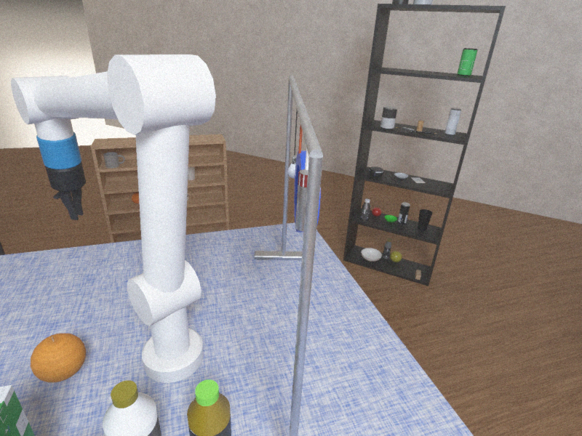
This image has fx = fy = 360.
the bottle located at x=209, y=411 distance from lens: 470 millimeters.
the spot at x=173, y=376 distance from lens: 628 millimeters.
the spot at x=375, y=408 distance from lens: 613 millimeters.
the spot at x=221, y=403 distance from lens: 483 millimeters.
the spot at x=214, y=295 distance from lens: 851 millimeters.
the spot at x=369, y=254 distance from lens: 2461 millimeters.
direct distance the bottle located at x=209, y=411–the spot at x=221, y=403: 20 millimeters.
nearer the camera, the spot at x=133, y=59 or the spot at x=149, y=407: The spot at x=133, y=59.
